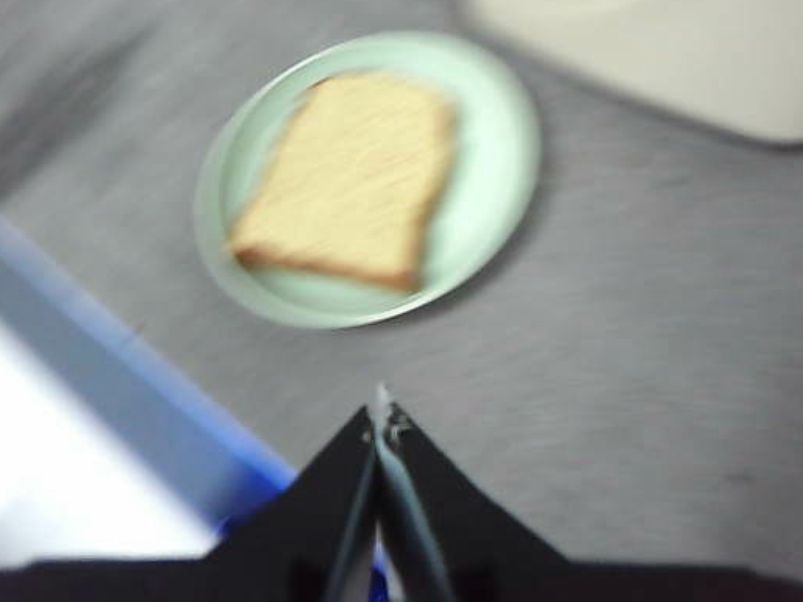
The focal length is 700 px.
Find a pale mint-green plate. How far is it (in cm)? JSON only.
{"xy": [481, 207], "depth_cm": 41.8}
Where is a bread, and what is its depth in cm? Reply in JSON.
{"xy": [356, 172], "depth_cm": 42.5}
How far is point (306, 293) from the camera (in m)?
0.411
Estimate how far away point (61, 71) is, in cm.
55.7
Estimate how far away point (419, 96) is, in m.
0.440
